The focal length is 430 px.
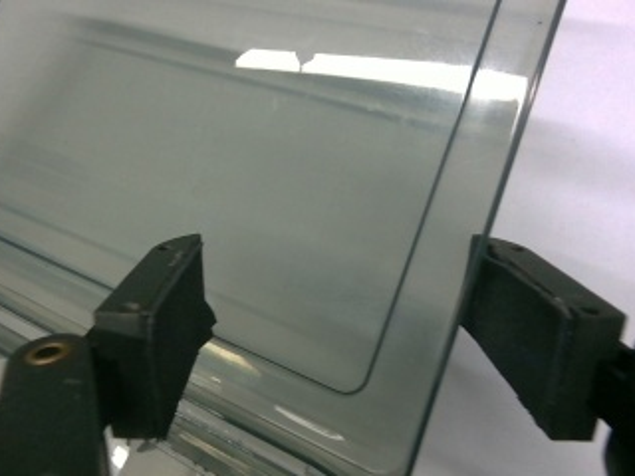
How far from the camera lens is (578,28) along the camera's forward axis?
147mm

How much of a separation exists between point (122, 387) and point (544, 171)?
0.423 feet

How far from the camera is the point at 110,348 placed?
6.5 cm

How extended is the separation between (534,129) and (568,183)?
0.064 ft

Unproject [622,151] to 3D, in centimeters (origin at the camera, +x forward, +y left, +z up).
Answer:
(13.3, -9.1, 2.6)

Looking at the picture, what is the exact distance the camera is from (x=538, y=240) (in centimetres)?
12.9

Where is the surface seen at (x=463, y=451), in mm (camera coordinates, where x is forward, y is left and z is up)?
(116, -39, -57)

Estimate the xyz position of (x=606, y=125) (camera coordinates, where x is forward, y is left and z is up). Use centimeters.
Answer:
(13.6, -8.9, 3.5)

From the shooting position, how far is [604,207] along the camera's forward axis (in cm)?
12.9

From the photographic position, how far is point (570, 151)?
0.136 m

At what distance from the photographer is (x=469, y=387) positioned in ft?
0.393

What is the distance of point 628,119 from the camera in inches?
5.35

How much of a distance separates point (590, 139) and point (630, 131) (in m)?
0.011

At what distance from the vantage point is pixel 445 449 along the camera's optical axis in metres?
0.117

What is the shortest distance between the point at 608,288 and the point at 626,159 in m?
0.040

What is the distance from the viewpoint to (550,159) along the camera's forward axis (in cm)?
13.6
